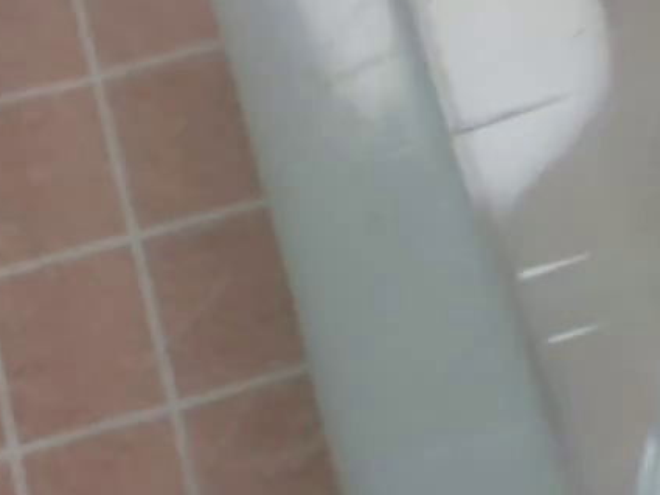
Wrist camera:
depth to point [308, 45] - 23.1 cm.
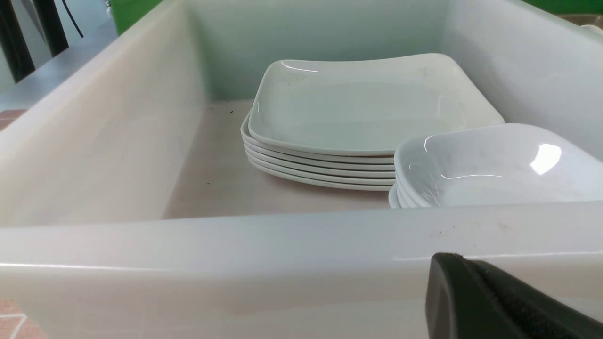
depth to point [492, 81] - 46.2 cm.
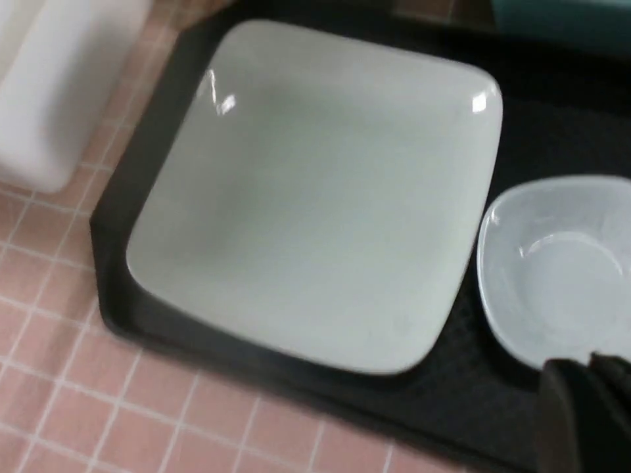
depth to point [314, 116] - 48.2 cm.
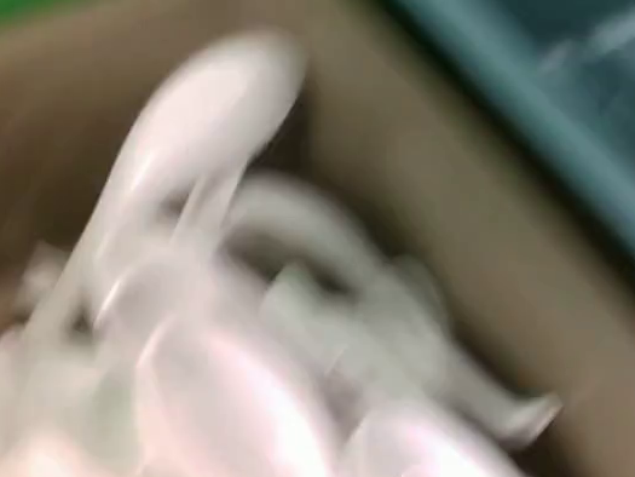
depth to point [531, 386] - 31.7 cm.
